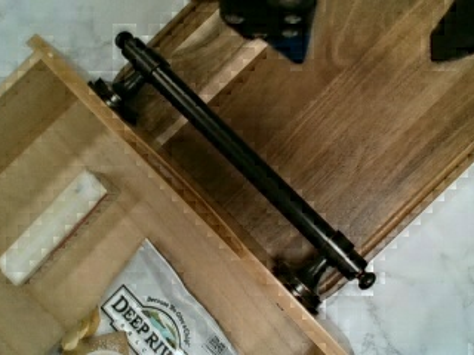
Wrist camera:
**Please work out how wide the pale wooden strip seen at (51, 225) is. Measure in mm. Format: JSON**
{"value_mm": 28}

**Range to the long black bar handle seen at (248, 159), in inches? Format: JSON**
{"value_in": 15}

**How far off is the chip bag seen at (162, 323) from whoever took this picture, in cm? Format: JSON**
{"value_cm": 39}

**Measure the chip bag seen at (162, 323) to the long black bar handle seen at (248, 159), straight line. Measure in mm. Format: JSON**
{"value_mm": 160}

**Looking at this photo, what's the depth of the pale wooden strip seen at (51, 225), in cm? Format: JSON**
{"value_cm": 40}

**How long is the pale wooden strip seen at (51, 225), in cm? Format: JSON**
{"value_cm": 11}

